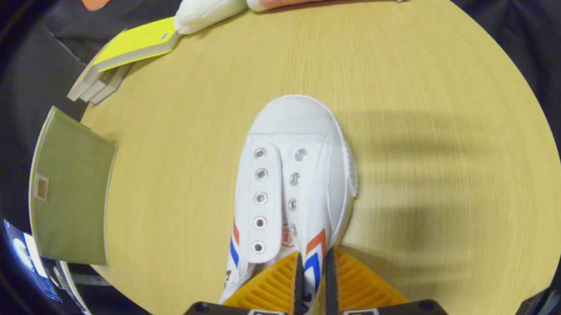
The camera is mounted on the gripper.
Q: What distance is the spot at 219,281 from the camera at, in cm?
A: Estimated at 17.0 cm.
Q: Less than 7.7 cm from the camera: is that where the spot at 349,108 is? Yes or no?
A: no
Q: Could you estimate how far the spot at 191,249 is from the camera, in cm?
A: Maybe 19.5 cm.
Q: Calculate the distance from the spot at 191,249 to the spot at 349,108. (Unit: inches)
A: 9.0 in or so.
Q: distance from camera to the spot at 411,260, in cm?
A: 12.1 cm or so.
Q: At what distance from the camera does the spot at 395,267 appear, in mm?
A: Approximately 124 mm.
